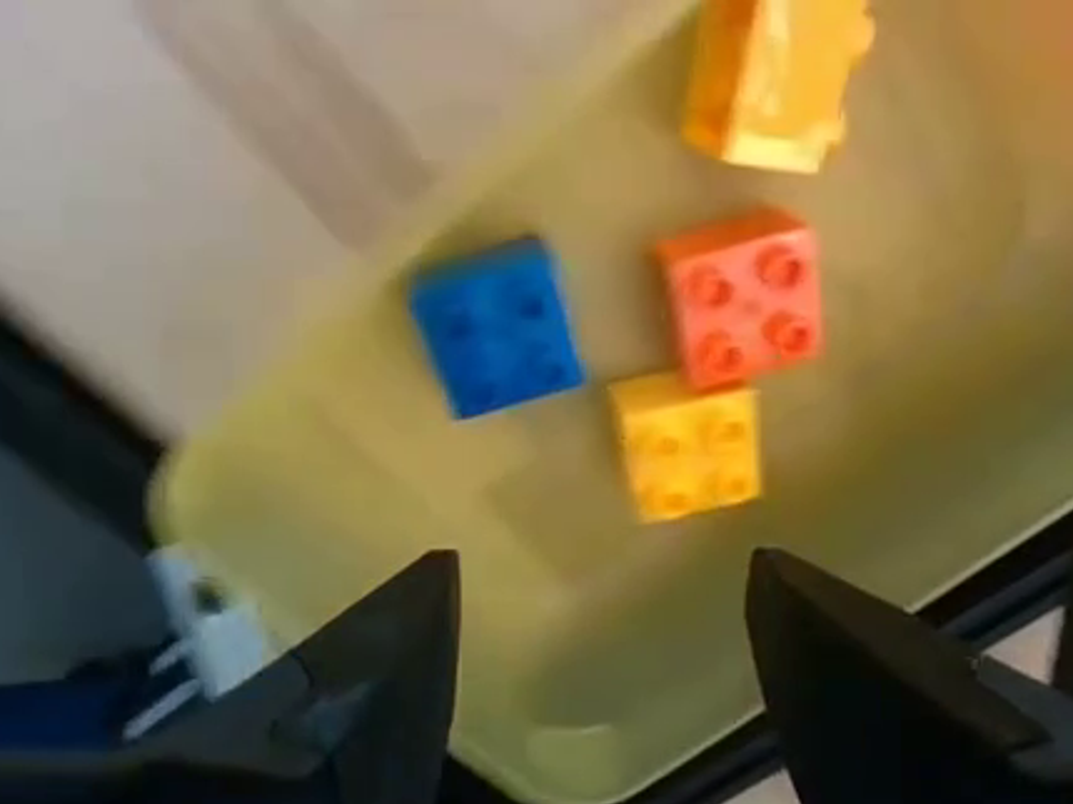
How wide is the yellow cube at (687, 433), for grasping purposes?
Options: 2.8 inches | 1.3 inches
1.3 inches
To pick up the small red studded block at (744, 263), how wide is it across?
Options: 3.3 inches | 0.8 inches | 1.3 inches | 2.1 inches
1.3 inches
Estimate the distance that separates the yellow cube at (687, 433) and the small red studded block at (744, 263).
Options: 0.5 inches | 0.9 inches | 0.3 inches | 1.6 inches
1.6 inches
